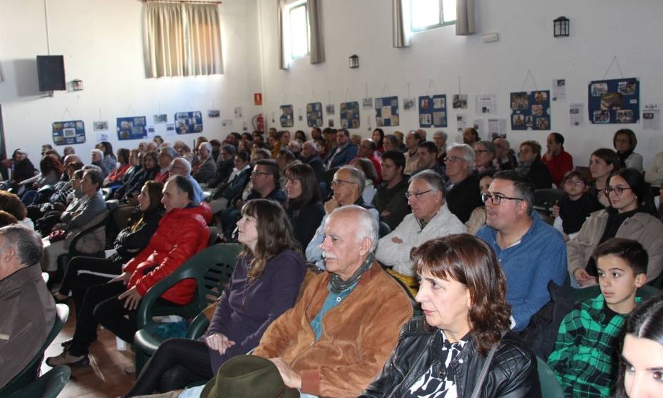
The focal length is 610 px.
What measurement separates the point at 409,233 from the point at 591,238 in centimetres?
118

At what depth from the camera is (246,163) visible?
27.7 ft

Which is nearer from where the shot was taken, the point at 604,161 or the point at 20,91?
the point at 604,161

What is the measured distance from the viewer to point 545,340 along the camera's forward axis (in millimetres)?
2509

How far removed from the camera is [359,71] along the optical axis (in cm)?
1144

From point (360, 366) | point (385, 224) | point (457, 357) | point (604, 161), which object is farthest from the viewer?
point (604, 161)

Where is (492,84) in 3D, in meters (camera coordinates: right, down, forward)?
(2.24, -1.59, 8.47)

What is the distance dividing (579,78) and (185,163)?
15.5 ft

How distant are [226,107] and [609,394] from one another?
13.4 meters

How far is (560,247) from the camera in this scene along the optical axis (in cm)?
281

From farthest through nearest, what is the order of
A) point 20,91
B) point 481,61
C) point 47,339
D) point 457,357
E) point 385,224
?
point 20,91, point 481,61, point 385,224, point 47,339, point 457,357

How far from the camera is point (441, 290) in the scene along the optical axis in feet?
5.96

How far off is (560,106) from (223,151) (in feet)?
15.7

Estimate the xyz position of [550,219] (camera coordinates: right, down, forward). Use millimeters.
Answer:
(1912, 179, 5333)

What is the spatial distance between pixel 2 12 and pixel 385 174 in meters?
10.4

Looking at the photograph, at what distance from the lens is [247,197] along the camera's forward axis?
6.73m

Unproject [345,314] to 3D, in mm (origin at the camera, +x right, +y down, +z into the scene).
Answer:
(54, 445, 2357)

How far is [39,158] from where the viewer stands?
12.8m

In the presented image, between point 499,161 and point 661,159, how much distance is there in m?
1.75

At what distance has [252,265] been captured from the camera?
9.97 feet

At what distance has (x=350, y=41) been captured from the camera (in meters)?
11.5

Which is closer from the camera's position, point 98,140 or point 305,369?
point 305,369

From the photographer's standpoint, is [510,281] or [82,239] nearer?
[510,281]
